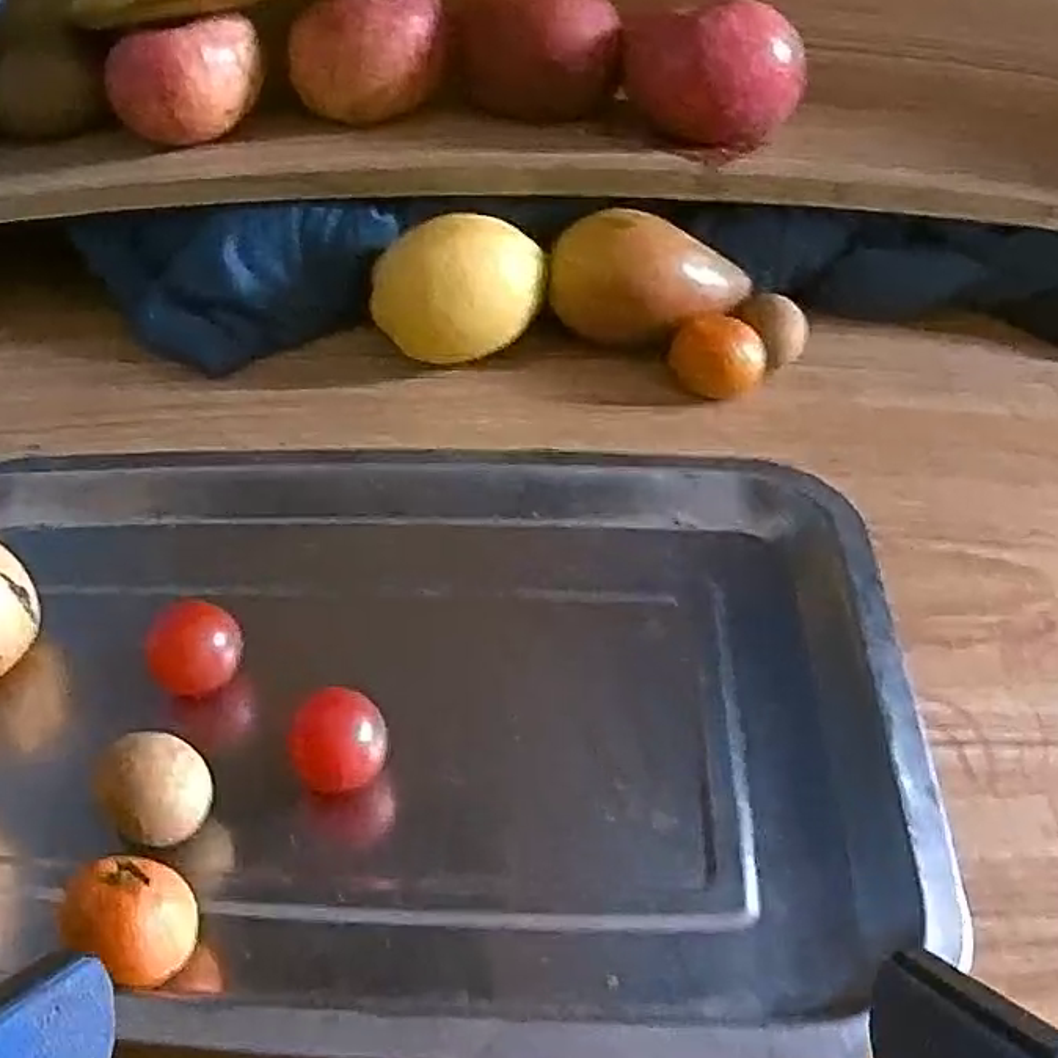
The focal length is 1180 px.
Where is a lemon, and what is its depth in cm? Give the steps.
Pixel: (463, 278)
Opposite edges: (372, 289), (543, 289)
Size in pixels = 543 − 372 = 171 px
True size ≈ 6.0 cm
Depth = focal length × true size ÷ size in pixels = 1180 × 6.0 ÷ 171 = 41.4 cm
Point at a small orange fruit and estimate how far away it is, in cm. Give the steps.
Pixel: (716, 357)
Opposite edges: (667, 357), (766, 357)
Size in pixels = 766 − 667 = 99 px
True size ≈ 3.4 cm
Depth = focal length × true size ÷ size in pixels = 1180 × 3.4 ÷ 99 = 40.5 cm
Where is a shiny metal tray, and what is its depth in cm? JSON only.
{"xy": [647, 839], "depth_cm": 26.5}
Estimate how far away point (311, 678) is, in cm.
30.6
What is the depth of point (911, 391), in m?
0.40
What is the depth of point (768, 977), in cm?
23.7
